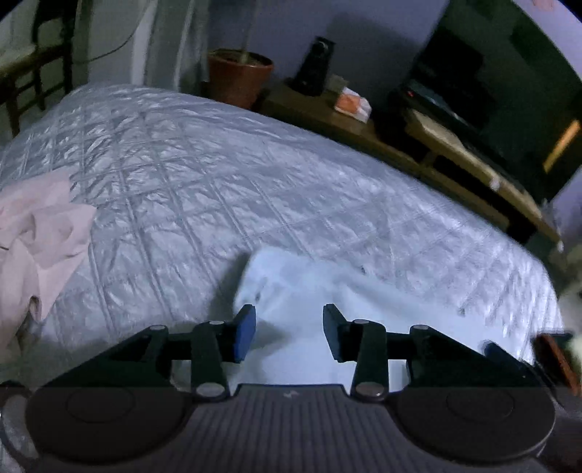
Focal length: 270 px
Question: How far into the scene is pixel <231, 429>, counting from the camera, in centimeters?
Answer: Approximately 4.6 centimeters.

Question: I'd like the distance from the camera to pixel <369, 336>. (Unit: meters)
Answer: Approximately 0.090 meters.

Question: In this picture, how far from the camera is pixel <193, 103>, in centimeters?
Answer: Approximately 41.2 centimeters.

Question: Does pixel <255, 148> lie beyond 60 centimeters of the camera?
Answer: No.

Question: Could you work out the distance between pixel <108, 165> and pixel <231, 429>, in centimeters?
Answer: Approximately 34.6 centimeters.

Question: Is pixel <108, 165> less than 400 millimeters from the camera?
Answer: Yes.

